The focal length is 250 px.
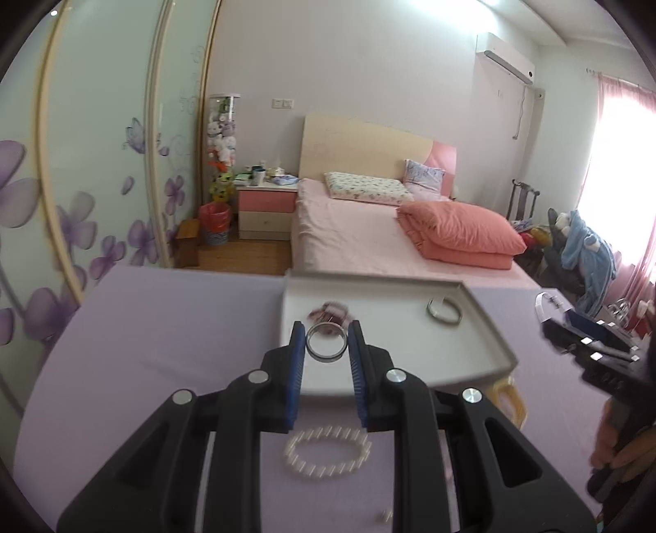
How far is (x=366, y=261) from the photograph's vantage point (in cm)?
110.6

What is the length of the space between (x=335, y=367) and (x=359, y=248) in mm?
949

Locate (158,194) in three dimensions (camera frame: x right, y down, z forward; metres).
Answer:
(-1.000, -0.438, 1.210)

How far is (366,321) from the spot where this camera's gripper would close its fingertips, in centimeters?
23.6

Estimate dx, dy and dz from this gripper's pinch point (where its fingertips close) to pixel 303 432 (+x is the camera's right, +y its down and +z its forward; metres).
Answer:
(-0.023, 0.126, 0.077)

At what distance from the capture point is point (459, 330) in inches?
14.19

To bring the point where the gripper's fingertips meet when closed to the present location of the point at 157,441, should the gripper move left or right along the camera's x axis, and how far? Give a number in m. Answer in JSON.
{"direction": "left", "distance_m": 0.045}

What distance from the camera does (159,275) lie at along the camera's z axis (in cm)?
36.9

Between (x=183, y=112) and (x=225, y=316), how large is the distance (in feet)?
5.76

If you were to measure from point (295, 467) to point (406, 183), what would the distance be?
2215 mm

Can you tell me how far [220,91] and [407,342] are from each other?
222.9 centimetres

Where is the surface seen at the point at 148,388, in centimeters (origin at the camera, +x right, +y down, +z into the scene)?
(-20.0, 13.6, 20.6)

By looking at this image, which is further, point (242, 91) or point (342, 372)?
point (242, 91)

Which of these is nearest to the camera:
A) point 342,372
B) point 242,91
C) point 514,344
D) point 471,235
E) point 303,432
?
point 303,432

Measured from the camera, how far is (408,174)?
6.700 feet

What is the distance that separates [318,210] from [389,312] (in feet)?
4.07

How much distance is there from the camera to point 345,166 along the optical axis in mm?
2025

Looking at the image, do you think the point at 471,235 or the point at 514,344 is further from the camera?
the point at 471,235

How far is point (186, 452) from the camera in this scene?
4.4 cm

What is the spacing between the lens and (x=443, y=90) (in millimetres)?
1756

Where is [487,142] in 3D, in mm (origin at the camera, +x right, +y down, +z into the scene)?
(1738, -1351, 2070)

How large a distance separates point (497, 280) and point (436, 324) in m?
1.07

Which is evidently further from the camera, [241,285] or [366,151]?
[366,151]

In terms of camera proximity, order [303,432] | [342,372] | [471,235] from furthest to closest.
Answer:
[471,235] → [342,372] → [303,432]

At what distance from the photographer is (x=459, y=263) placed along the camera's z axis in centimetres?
121.3

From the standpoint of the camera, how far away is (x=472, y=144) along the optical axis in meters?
2.08

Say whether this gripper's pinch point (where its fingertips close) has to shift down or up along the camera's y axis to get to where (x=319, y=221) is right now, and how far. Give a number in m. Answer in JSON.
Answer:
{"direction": "up", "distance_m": 0.296}
